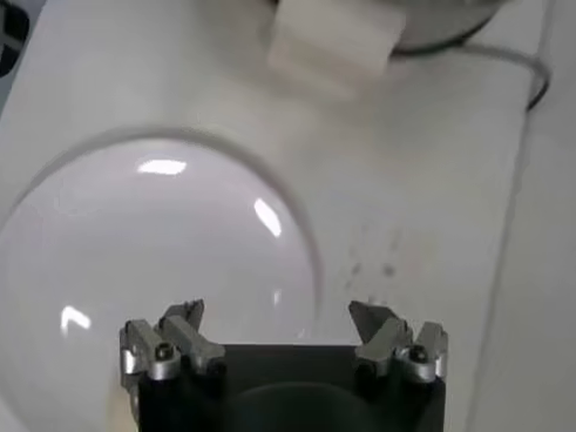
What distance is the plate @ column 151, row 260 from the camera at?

The depth is 15.2 inches.

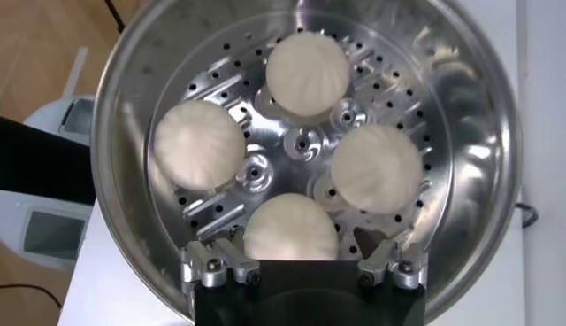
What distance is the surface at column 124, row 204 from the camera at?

The depth is 7.9 inches.

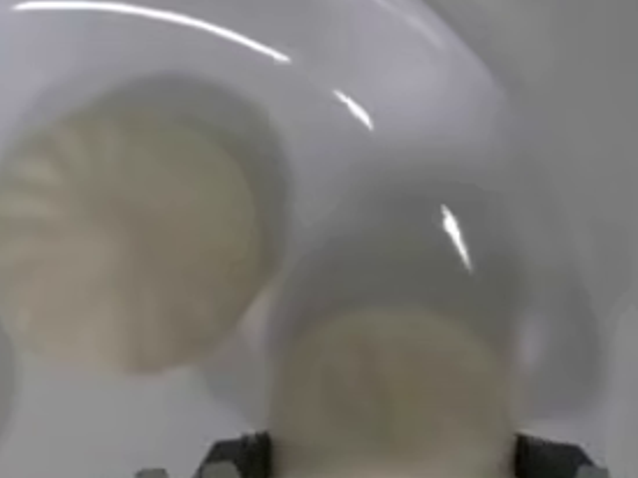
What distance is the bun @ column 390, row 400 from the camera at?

The depth is 9.2 inches.

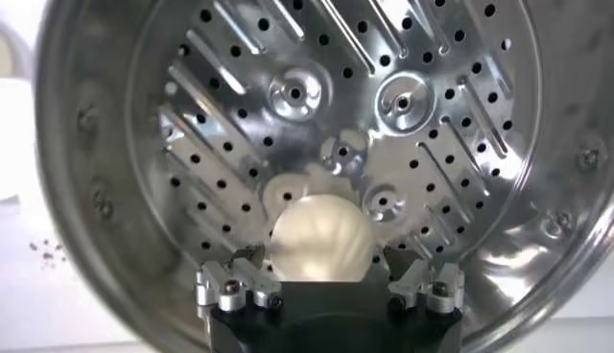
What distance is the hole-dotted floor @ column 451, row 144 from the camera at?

The depth is 8.9 inches.

